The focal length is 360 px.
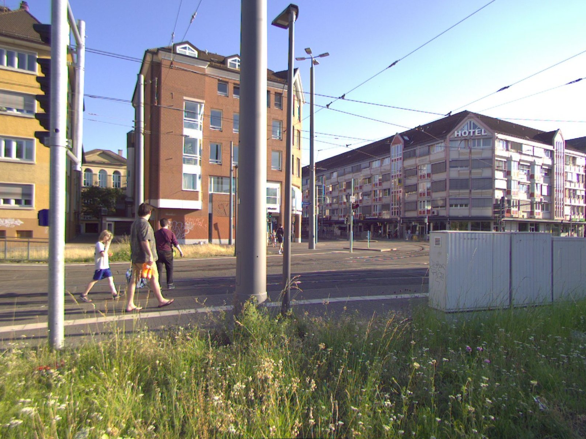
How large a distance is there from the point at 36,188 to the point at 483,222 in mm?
65065

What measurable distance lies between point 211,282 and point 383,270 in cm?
596

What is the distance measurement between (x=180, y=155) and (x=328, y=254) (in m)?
20.8

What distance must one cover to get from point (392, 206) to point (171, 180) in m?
47.1

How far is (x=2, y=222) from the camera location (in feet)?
87.8

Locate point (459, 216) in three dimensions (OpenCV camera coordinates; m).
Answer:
(26.83, -0.43, 57.64)

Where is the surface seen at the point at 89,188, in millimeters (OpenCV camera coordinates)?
(-44803, -6462, 80276)

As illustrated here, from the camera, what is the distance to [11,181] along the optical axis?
2719cm

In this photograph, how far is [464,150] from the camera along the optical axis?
2247 inches

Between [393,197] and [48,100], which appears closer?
[48,100]

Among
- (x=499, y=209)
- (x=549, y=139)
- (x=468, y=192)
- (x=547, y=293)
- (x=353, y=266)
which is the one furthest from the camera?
(x=549, y=139)

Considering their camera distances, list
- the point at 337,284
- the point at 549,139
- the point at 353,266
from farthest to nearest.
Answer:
the point at 549,139 → the point at 353,266 → the point at 337,284

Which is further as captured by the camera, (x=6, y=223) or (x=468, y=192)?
(x=468, y=192)

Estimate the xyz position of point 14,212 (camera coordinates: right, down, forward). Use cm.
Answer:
(-2073, -51, 2714)

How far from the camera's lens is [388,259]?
16.0m

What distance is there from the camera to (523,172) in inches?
2403

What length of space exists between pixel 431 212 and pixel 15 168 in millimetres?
55630

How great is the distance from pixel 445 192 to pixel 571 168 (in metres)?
31.4

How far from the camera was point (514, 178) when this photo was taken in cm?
5897

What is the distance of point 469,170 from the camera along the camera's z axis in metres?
56.6

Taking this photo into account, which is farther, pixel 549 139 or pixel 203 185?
pixel 549 139

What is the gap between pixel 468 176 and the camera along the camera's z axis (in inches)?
2238

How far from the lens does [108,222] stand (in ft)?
132
